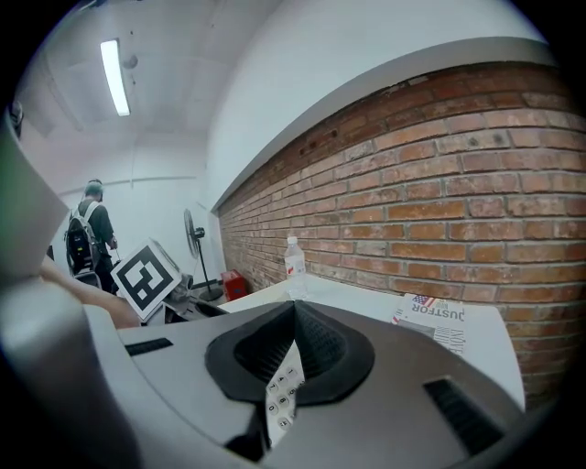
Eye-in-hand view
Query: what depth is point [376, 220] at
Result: 42.4 centimetres
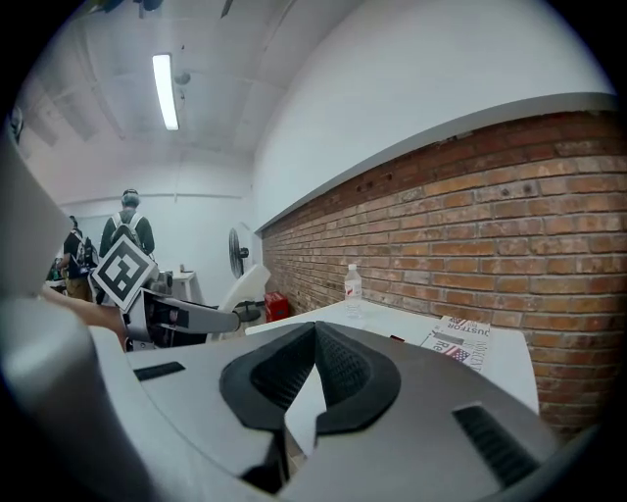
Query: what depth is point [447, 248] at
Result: 44.1 centimetres
